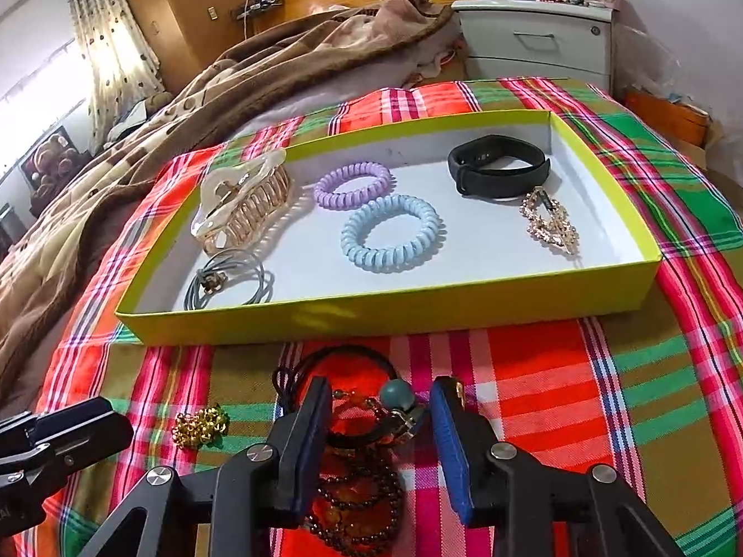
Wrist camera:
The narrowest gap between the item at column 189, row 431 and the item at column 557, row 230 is 17.2 centimeters.
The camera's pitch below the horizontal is 47 degrees.
